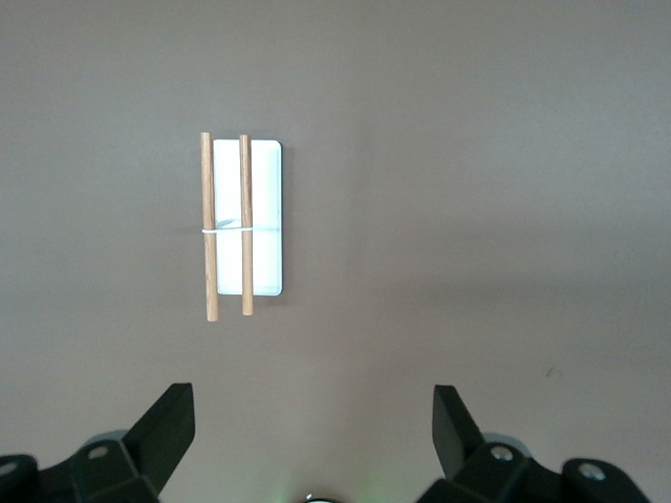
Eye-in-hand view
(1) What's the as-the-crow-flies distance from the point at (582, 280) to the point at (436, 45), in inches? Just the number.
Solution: 16.9
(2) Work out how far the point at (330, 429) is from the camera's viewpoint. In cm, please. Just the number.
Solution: 69.5
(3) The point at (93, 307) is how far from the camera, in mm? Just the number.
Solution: 669
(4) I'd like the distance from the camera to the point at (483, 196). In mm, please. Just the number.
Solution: 626
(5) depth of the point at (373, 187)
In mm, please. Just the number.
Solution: 627
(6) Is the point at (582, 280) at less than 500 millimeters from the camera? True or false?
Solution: false
